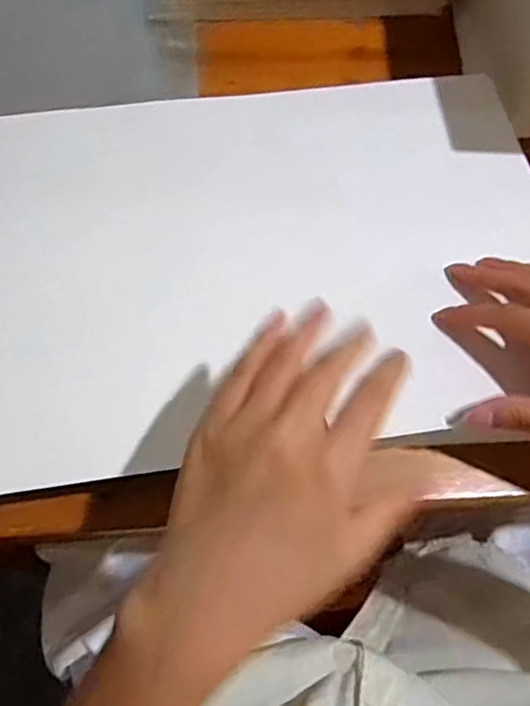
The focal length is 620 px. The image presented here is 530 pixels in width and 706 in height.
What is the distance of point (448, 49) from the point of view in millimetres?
541

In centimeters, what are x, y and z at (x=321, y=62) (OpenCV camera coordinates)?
(5.0, -26.1, 53.3)

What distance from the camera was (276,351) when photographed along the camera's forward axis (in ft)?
0.943

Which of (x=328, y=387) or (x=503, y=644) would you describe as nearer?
(x=328, y=387)

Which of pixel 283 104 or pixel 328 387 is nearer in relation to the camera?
pixel 328 387

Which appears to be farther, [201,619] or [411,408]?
[411,408]

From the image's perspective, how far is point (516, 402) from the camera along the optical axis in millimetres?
353

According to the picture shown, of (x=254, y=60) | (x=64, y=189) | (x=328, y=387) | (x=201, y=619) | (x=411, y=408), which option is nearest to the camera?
(x=201, y=619)

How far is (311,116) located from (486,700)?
0.455 m

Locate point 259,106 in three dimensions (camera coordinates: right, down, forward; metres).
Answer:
(-0.005, -0.189, 0.459)

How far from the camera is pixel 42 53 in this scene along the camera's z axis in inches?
22.52

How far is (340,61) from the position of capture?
0.534 metres

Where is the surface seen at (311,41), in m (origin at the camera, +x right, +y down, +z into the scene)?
(0.042, -0.278, 0.528)

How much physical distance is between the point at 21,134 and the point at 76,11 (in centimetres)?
23.6

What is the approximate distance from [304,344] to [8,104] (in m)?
0.441

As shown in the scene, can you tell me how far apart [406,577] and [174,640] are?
422mm

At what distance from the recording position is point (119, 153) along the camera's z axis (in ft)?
1.440

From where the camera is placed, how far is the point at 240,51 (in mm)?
517

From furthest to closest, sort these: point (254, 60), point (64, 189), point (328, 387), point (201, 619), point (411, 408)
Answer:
point (254, 60)
point (411, 408)
point (64, 189)
point (328, 387)
point (201, 619)

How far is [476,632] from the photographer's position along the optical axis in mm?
530

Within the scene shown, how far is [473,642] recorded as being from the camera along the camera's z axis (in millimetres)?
530

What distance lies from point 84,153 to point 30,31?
0.236 metres

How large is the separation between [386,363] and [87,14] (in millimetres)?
493
